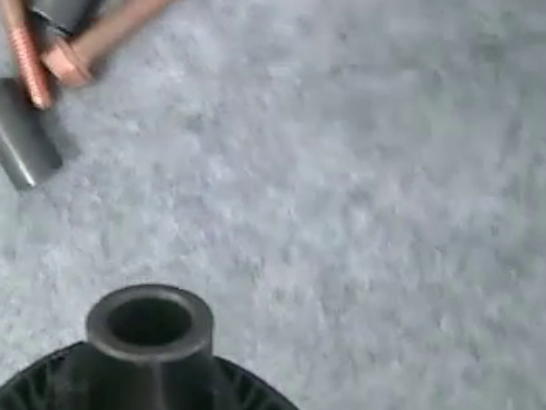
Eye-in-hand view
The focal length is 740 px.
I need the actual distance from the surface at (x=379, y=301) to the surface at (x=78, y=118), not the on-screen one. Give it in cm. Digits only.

12.4

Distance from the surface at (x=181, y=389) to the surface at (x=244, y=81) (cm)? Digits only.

15.9

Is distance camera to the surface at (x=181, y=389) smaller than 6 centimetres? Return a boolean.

false

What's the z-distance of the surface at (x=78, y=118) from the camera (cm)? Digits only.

25.2

